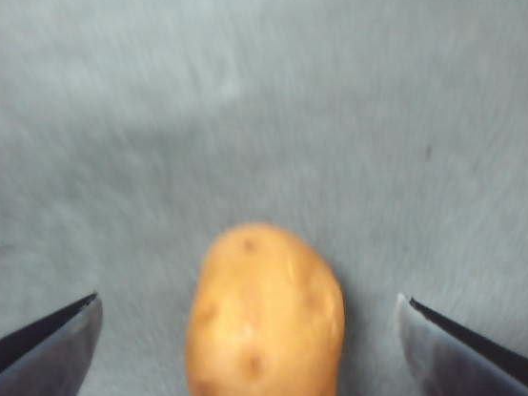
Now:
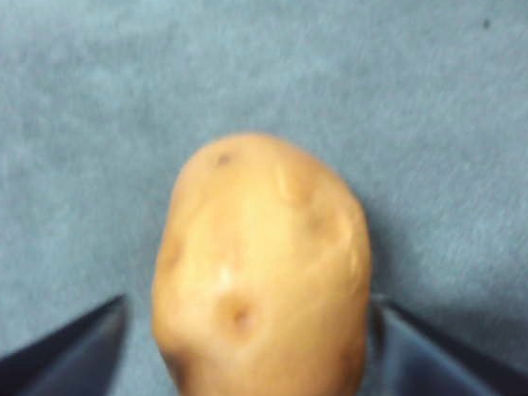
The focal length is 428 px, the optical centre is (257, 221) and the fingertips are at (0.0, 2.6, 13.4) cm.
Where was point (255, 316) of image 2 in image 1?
[266, 361]
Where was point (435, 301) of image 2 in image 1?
[378, 358]
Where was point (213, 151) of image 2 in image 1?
[240, 237]
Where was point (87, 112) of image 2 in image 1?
[119, 183]
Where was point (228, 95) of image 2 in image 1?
[233, 184]
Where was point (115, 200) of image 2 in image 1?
[138, 258]
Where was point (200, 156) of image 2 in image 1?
[229, 239]
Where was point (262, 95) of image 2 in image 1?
[259, 187]
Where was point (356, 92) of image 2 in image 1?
[330, 192]
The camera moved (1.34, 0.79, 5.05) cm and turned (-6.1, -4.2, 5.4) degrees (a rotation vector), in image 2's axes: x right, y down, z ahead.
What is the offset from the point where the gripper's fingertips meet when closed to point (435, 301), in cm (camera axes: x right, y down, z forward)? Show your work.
Same point in image 1: (378, 358)
Lens distortion: small
With the camera's turn undone = (378, 358) rotated by (6.1, 4.2, -5.4) degrees = (419, 299)
Shift in x = 419 - 435 = -16 px
Pixels from centre = 419 - 257 = 162 px
Depth = (focal length · move right - pixels from centre · move ahead) / shift = (428 · 1.34 - 162 · 5.05) / (-16) = (573.52 - 818.1) / (-16) = -244.58 / (-16) = 15.3 cm
Right of the camera = (x - centre x) · depth / focal length = (435 - 257) · 15.3 / 428 = 6.4 cm
Down from the camera = (y - centre y) · depth / focal length = (301 - 221) · 15.3 / 428 = 2.9 cm
Offset = (right, down, depth) - fingertips = (6.4, 2.9, 15.3) - (0.0, 2.6, 13.4) = (6.4, 0.3, 1.9) cm
Would closing now pinch that exact spot? no
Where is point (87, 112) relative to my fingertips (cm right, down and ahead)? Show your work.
Same point in image 1: (119, 183)
Lens distortion: small
With the camera's turn undone = (119, 183) rotated by (6.1, 4.2, -5.4) degrees = (146, 149)
Shift in x = 146 - 87 = 59 px
Pixels from centre = 146 - 257 = -111 px
Depth = (focal length · move right - pixels from centre · move ahead) / shift = (428 · 1.34 - (-111) · 5.05) / 59 = (573.52 - (-560.55)) / 59 = 1134.07 / 59 = 19.2 cm
Right of the camera = (x - centre x) · depth / focal length = (87 - 257) · 19.2 / 428 = -7.6 cm
Down from the camera = (y - centre y) · depth / focal length = (112 - 221) · 19.2 / 428 = -4.9 cm
Offset = (right, down, depth) - fingertips = (-7.6, -4.9, 19.2) - (0.0, 2.6, 13.4) = (-7.6, -7.5, 5.8) cm
Would closing now pinch that exact spot? no
